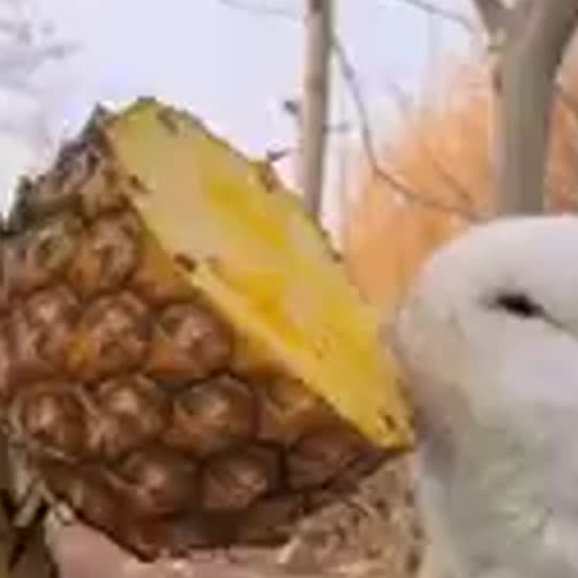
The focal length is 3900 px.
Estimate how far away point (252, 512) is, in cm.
88.6
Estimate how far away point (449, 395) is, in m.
1.042
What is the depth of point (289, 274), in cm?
91.8
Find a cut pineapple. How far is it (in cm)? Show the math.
Position in the image: (180, 343)
Endpoints: (57, 162), (305, 511)
Span in pixels = √((305 - 57)² + (511 - 162)²) = 428 px
Real span ≈ 9.8 cm
Depth = focal length · real span / span in pixels = 3900 · 9.8 / 428 = 89.3 cm
